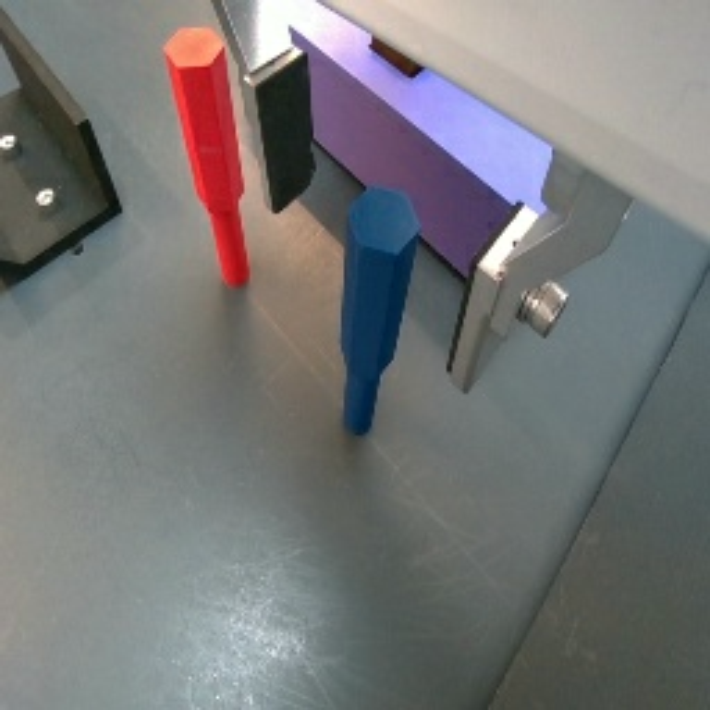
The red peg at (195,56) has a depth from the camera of 16.1 centimeters.
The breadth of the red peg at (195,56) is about 2.0 centimeters.
